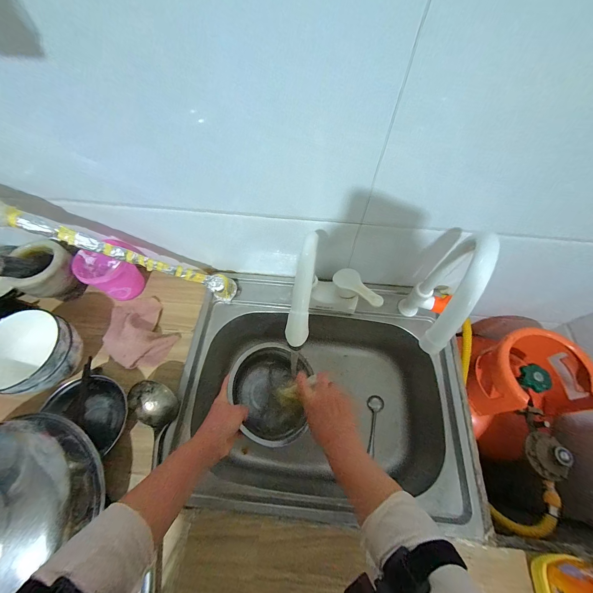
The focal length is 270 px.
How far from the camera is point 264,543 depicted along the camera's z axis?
0.403 m

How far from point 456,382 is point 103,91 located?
87.4 centimetres

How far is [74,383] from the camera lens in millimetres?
473

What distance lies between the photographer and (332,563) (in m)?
0.388

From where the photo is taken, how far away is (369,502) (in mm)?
325

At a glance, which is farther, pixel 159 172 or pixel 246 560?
pixel 159 172

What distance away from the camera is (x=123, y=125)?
1.912ft

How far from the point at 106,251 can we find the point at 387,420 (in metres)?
0.649

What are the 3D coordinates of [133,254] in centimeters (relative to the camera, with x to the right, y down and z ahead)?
(-28.3, -7.3, 47.1)

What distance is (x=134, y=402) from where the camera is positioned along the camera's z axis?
0.464 metres

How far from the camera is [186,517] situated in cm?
41.5

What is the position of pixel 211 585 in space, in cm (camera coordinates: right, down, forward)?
(-11.9, 40.6, 38.1)

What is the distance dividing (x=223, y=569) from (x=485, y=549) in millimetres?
383

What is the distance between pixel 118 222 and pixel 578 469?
112.0 centimetres

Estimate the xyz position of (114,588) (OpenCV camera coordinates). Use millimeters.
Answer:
(-170, 272, 254)

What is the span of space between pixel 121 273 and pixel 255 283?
26.7cm

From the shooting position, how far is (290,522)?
0.415m

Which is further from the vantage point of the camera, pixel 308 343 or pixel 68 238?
pixel 308 343

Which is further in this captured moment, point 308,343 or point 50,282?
point 308,343

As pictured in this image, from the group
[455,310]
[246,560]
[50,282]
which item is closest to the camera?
[455,310]

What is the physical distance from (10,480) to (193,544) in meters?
0.259

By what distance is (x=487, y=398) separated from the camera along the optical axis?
0.596 m

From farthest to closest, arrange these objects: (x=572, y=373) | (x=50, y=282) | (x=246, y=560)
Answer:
(x=572, y=373) → (x=50, y=282) → (x=246, y=560)
